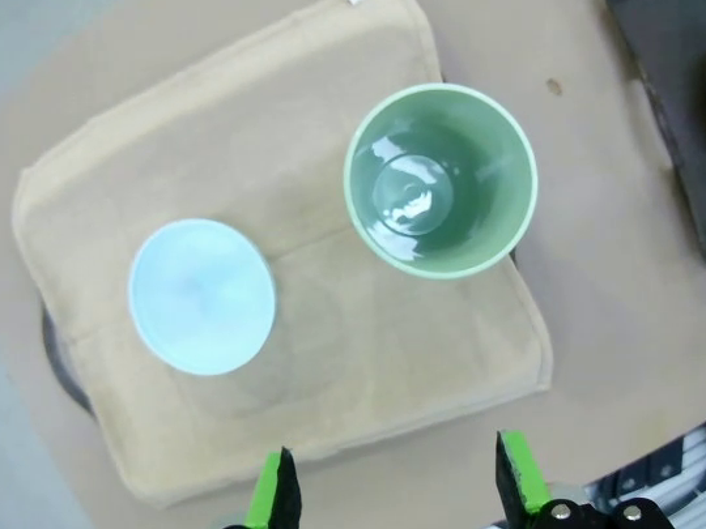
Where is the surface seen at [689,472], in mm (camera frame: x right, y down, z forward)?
(460, 276, 485)

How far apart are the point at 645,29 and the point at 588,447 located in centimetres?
40.1

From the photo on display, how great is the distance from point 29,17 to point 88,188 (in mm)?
192

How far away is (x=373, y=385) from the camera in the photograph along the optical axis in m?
0.37

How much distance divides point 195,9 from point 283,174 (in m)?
0.16

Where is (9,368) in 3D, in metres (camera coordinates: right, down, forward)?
(-0.330, 0.095, 0.364)

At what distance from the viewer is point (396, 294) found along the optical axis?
365 millimetres

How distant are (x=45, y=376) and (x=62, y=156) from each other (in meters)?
0.20

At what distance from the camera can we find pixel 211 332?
1.113ft

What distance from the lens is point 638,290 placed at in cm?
38.6

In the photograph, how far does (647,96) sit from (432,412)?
34.4 centimetres

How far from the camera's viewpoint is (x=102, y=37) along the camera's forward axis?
1.102ft

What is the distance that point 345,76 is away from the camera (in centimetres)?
33.5

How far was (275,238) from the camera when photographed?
0.36 meters

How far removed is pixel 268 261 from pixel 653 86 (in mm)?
365

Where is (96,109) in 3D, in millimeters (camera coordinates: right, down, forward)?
(-213, -132, 341)

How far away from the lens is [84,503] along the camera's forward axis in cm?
39.1

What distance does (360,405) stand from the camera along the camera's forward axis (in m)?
0.38
